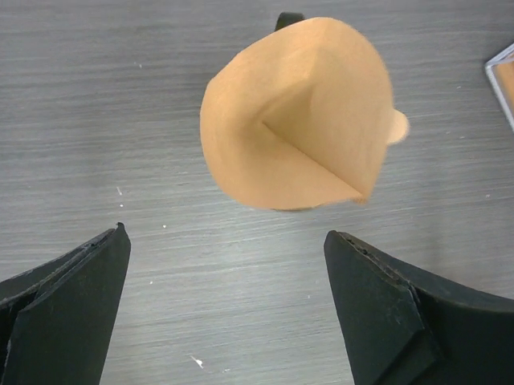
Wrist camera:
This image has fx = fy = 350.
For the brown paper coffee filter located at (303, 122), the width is 11.0 centimetres.
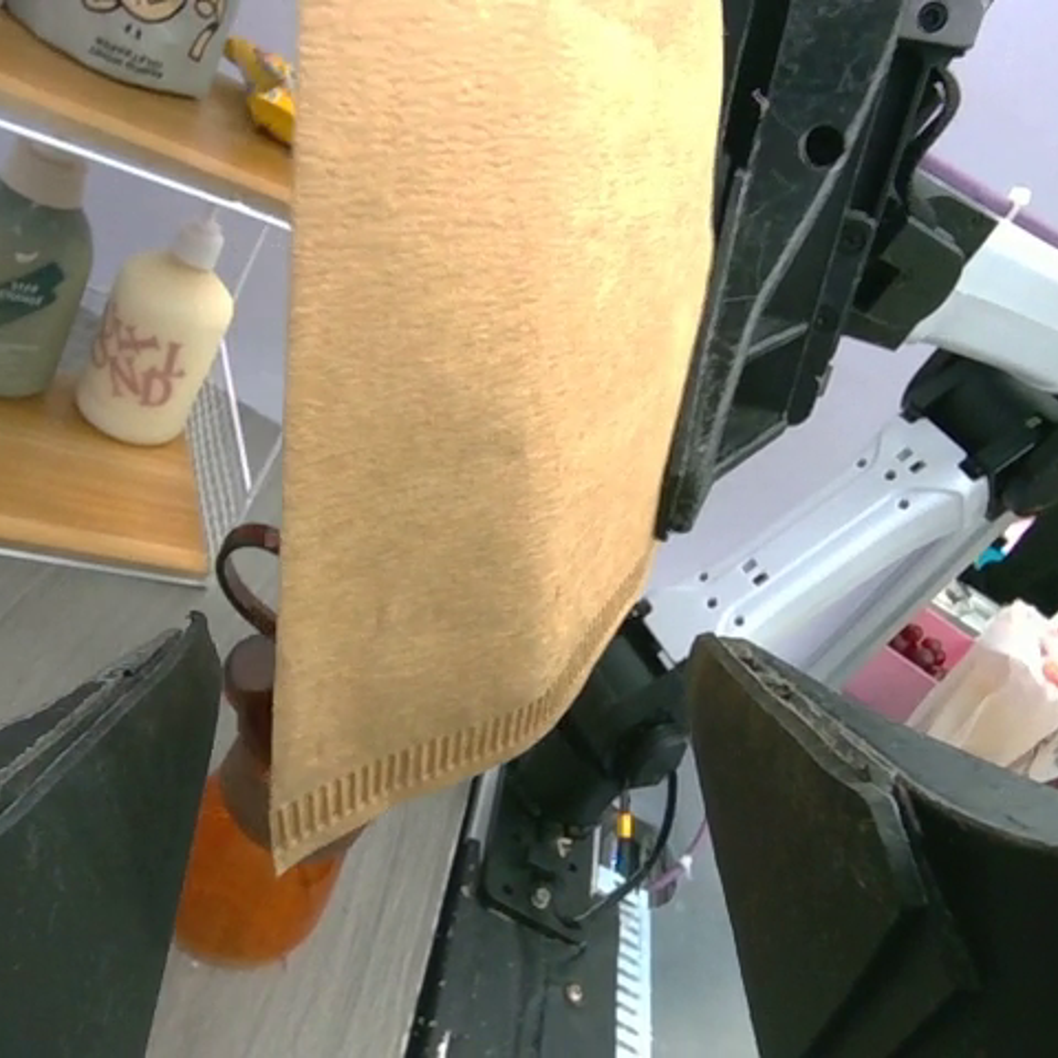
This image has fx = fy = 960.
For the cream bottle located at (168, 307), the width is 7.5 centimetres.
